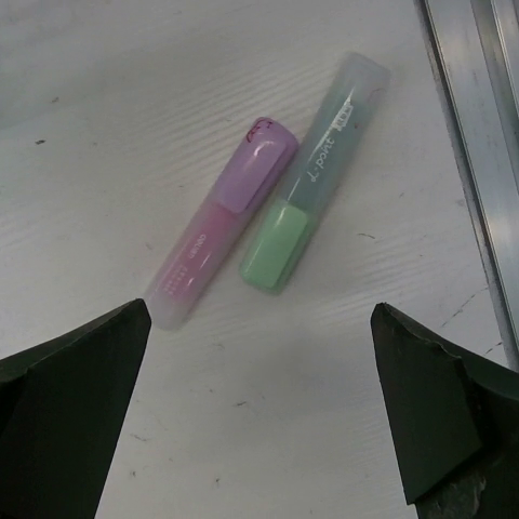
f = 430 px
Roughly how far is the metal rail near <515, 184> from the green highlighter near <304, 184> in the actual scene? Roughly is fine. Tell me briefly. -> It comes to 11 centimeters.
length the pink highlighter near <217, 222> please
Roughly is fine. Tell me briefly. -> 12 centimeters or so.
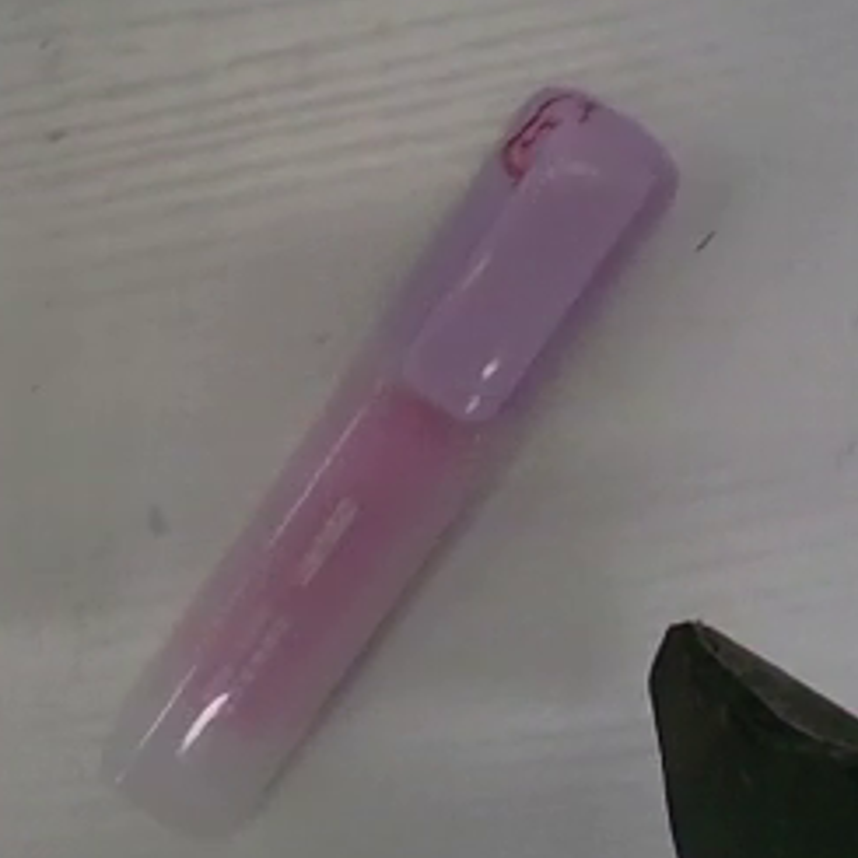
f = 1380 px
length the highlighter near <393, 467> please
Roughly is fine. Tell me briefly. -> 12 centimeters or so.
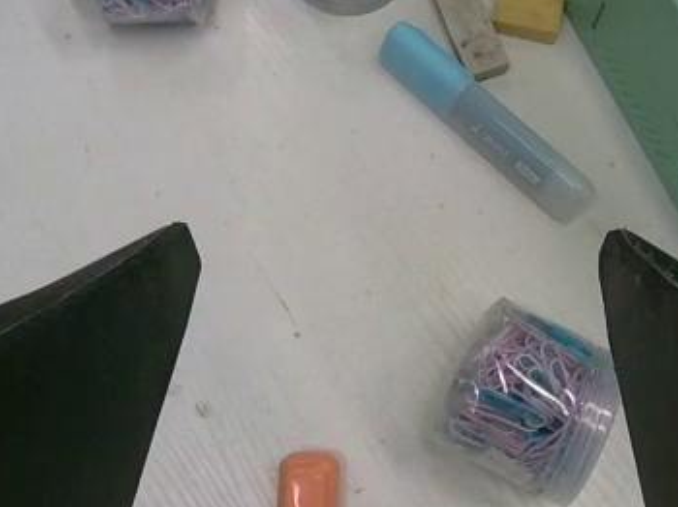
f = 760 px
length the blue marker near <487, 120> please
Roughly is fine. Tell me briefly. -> 12 centimeters or so.
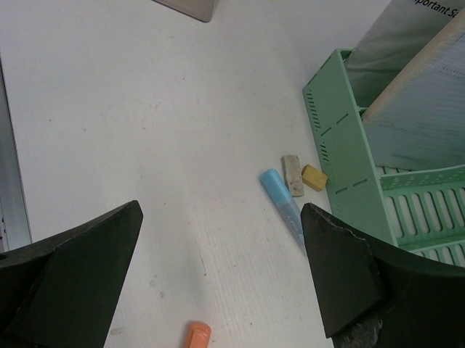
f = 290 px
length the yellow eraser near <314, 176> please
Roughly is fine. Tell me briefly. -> 4 centimeters or so.
